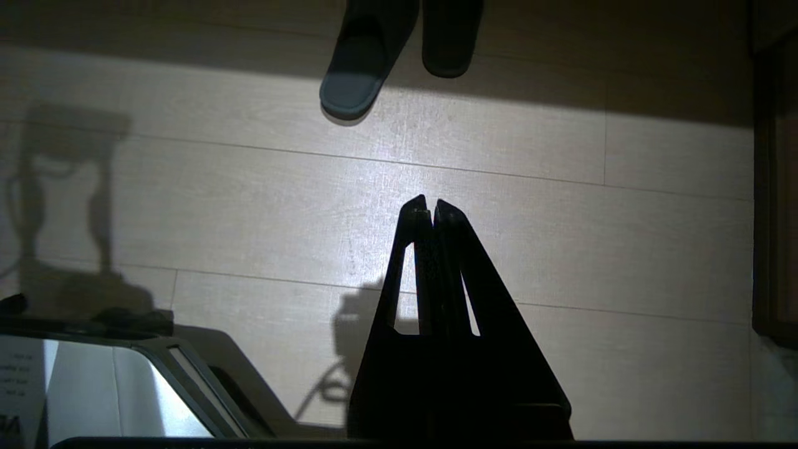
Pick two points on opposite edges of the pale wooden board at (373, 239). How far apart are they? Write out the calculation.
Real size ≈ 18.2 cm
Opposite edges: (369, 282), (382, 162)
Apparent size = √((382 − 369)² + (282 − 162)²) = 121 px
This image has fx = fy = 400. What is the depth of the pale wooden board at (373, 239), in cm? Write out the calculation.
Depth = focal length × real size / apparent size = 400 × 18.2 / 121 = 60.2 cm
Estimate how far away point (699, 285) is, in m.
0.608
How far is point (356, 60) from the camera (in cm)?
61.4
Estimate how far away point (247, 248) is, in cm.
59.3
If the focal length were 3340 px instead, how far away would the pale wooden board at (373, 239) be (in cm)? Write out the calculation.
Depth = focal length × real size / apparent size = 3340 × 18.2 / 121 = 502.4 cm
